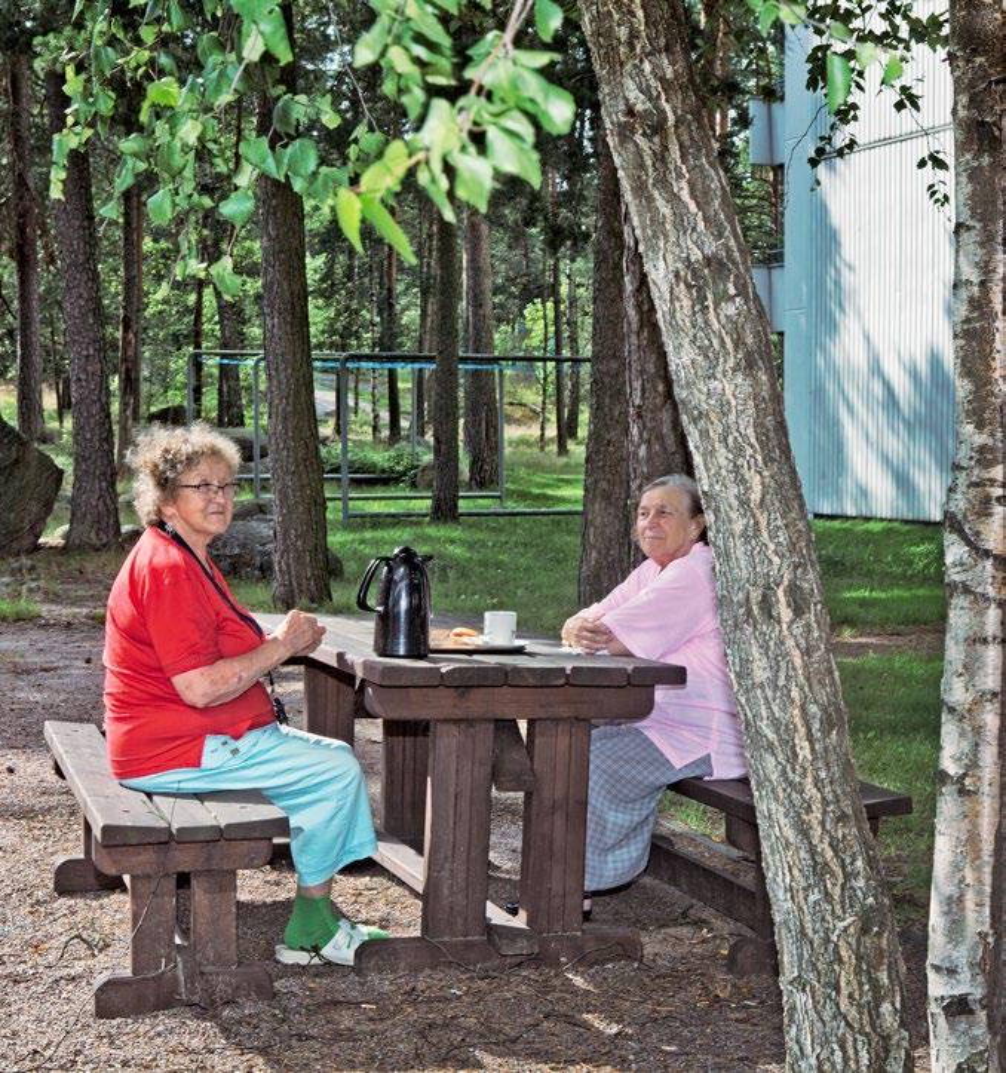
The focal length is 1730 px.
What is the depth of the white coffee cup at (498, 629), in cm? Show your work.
Opposite edges: (500, 610), (500, 644)
Physical size ≈ 10.5 cm
Apparent size = 644 − 610 = 34 px
Depth = focal length × physical size / apparent size = 1730 × 10.5 / 34 = 534.3 cm
